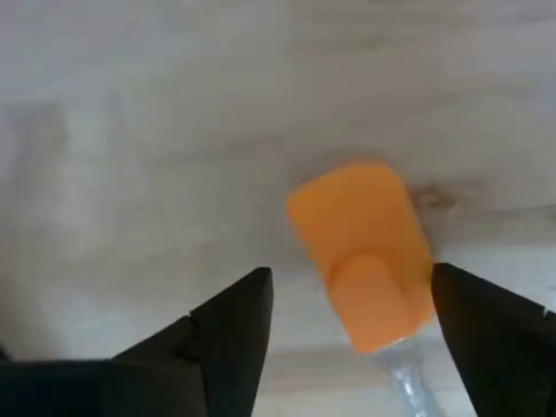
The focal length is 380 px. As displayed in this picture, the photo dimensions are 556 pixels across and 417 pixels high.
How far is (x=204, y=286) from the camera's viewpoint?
0.134 m

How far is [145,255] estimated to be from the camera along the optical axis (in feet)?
0.428

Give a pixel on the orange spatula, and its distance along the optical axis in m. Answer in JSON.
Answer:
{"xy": [364, 255], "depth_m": 0.102}

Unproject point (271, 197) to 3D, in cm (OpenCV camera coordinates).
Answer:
(-0.2, -0.3, 11.1)

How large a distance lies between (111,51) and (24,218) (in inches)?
2.65

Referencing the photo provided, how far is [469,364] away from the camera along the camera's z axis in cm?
8.1

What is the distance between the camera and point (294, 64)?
0.296ft

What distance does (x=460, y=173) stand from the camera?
0.098 m

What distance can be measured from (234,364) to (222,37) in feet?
0.238

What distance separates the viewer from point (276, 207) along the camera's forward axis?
11.2 cm

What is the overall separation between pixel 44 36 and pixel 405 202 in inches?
3.91

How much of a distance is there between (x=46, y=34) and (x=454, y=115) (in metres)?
0.102

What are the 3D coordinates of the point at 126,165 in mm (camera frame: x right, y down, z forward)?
(-43, -12, 112)

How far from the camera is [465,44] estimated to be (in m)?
0.082

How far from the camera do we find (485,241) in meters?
0.107

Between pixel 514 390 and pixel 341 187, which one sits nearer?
pixel 514 390

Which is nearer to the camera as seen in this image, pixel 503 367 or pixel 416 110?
pixel 503 367

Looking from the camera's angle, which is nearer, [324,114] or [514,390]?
[514,390]
